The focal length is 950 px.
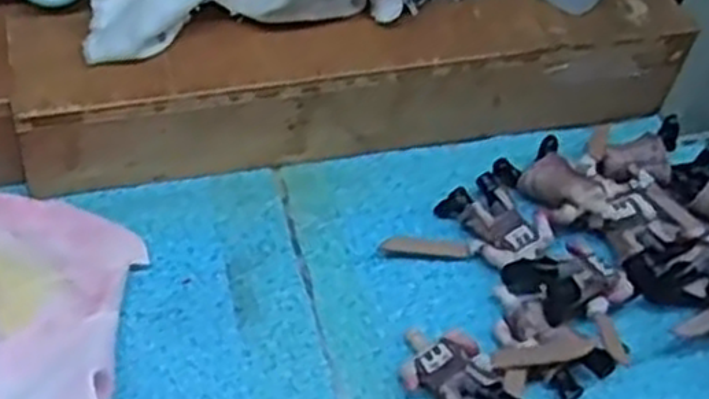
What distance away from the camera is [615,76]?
0.52 m

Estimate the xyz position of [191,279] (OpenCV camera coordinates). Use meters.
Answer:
(-0.078, 0.038, 0.451)

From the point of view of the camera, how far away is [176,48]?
463 mm

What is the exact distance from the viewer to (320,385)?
1.404 feet

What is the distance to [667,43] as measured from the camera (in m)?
0.51

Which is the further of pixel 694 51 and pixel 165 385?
pixel 694 51

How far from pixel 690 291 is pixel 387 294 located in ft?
0.45

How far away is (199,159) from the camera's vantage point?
1.602 ft

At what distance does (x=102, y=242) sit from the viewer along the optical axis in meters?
0.43

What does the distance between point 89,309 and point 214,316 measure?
5.8cm

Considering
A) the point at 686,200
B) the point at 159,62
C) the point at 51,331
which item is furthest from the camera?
the point at 686,200

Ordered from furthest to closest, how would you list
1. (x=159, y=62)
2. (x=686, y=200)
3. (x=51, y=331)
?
1. (x=686, y=200)
2. (x=159, y=62)
3. (x=51, y=331)

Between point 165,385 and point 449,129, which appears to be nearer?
point 165,385

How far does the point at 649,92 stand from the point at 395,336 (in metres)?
0.21

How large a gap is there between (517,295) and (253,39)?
17.8cm

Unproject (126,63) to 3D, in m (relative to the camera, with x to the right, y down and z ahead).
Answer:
(-0.111, -0.066, 0.454)

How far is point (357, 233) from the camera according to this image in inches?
18.92

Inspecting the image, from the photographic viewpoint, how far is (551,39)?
498mm

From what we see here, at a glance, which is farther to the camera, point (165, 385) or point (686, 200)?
point (686, 200)

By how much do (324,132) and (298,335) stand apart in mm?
114

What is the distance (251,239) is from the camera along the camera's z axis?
46.9 cm

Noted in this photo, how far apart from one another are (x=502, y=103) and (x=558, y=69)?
0.03 meters

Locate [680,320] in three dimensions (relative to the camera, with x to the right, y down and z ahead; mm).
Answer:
(149, 56, 467)
